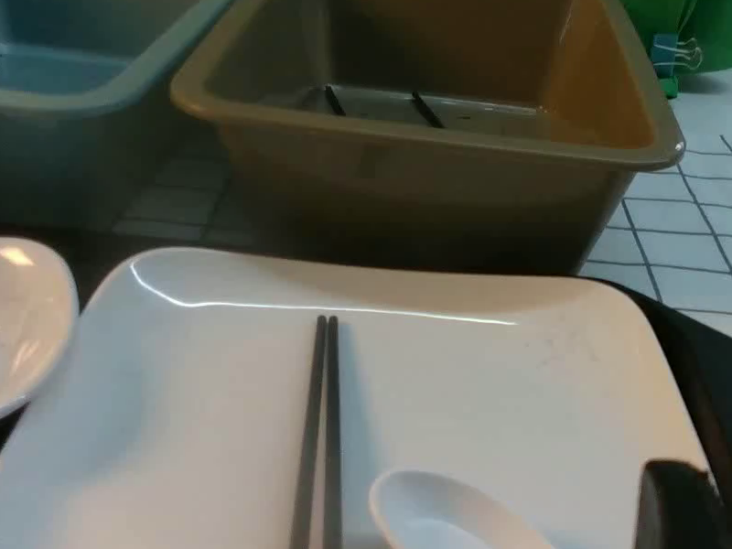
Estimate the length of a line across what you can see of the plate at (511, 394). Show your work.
Real size ≈ 24.8 cm
Edge pixels: (13, 433), (694, 433)
Size in pixels = 694 − 13 = 681 px
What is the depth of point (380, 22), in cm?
59.3
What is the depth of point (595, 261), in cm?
45.8
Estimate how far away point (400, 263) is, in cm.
41.8
